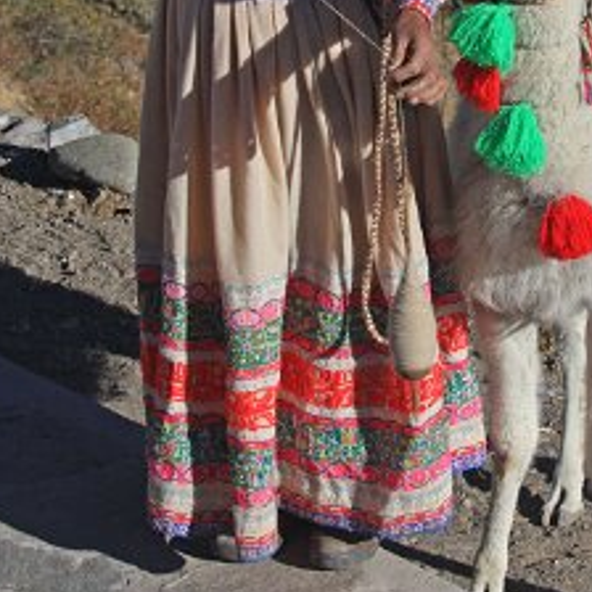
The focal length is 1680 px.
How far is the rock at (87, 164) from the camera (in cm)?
593.9
